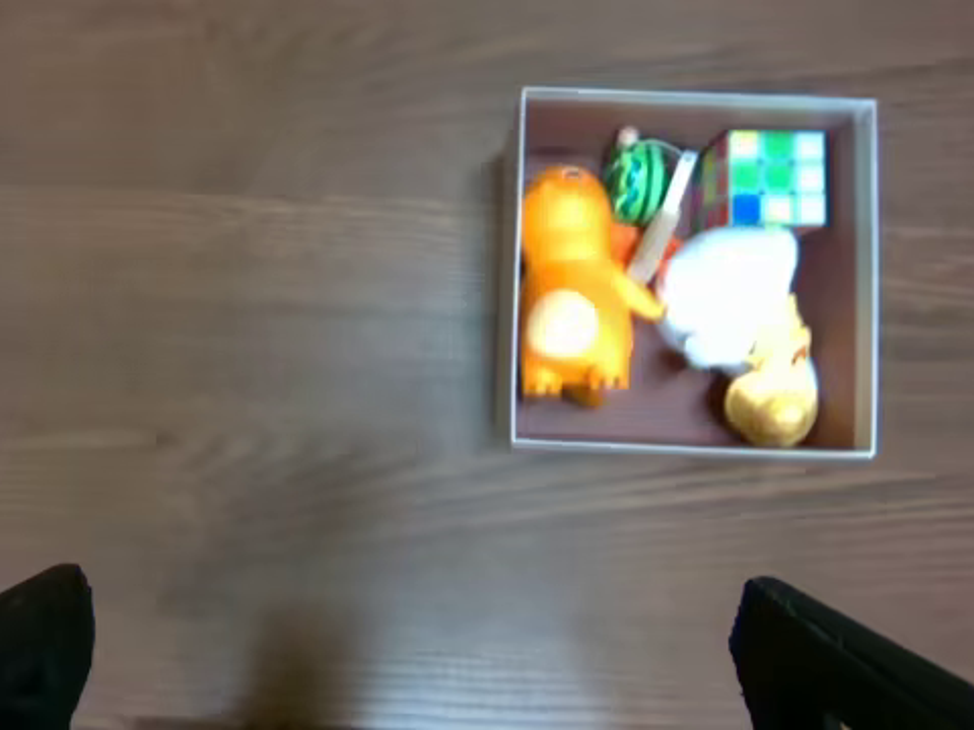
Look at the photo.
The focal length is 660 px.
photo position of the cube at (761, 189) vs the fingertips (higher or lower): Higher.
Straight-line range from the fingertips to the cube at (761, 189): 38 centimeters.
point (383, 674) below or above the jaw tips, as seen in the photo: Below.
